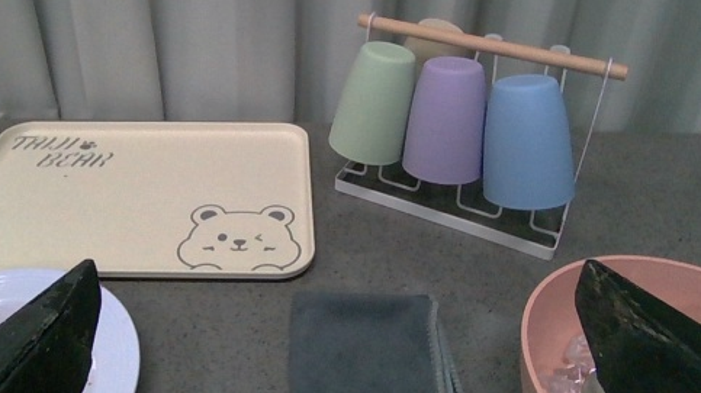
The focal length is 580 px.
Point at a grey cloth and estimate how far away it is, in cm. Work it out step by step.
Position in the image: (373, 377)
Opposite edges: (289, 366), (455, 371)
Apparent span = sqrt((455 - 289)^2 + (371 - 366)^2) = 166 px
True span: about 12.4 cm
Depth = focal length * true span / apparent span = 580 * 12.4 / 166 = 43.3 cm
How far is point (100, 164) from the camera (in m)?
0.692
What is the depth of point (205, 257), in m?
0.546
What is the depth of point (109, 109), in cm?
77.2
